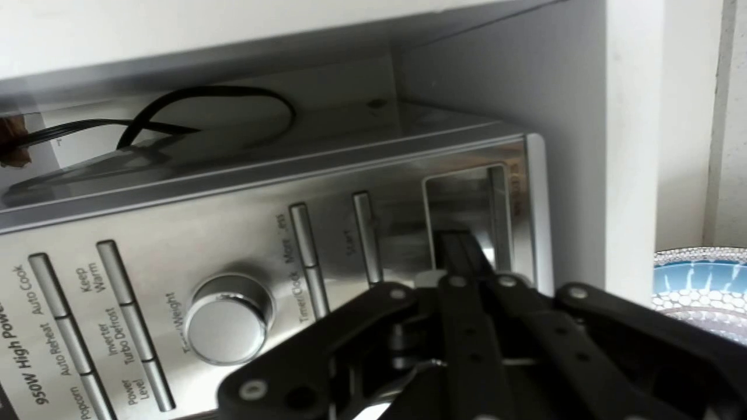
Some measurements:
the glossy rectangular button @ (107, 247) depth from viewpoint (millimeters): 126
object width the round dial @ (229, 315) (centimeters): 2.4
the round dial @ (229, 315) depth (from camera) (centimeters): 13.0
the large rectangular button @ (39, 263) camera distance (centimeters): 12.8
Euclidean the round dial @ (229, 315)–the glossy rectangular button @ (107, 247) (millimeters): 41
